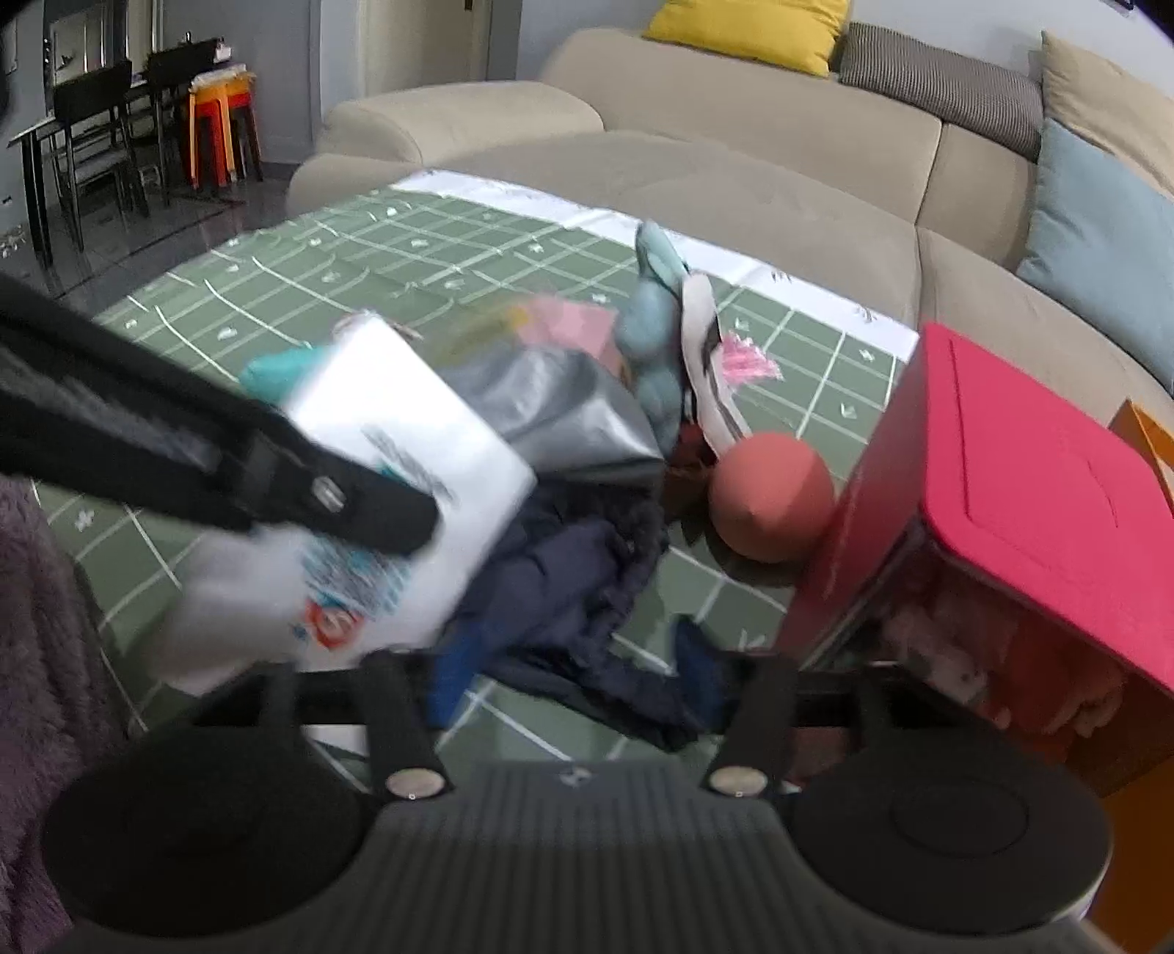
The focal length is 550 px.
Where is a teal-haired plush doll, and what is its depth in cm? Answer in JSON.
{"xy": [650, 319], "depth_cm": 19.6}
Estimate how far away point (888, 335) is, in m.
0.412
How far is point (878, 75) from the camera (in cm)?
77.4
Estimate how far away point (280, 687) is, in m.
0.074
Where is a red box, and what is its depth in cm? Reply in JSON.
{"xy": [984, 475], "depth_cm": 9.8}
